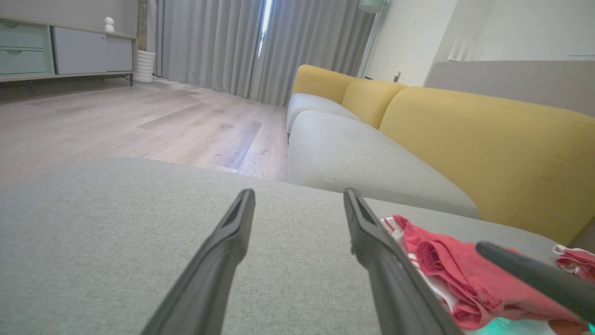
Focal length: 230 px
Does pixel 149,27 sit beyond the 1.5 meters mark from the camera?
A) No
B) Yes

B

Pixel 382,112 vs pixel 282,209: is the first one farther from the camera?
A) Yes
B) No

A

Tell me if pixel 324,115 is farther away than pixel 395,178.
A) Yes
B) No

A

